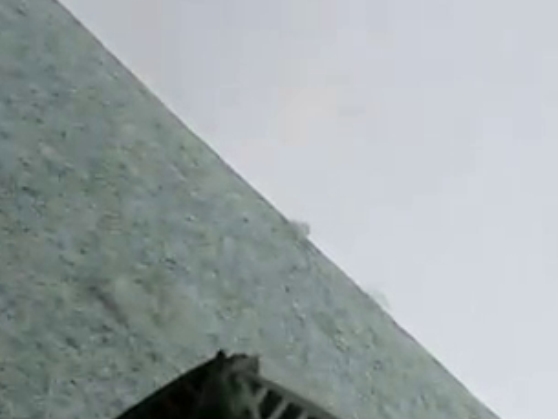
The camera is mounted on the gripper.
Along the viewing direction, how far away is the white strip at 461,61? -> 16.7 in
If I'm looking through this camera, how far away is the spot at 158,75? -> 18.2 in
Which one's further back, the spot at 515,74 or the spot at 86,405? -> the spot at 515,74
What's the z-distance of the spot at 213,103 from the camera? -> 18.1 in
Camera-to-spot at 511,191 range? -> 17.3 in
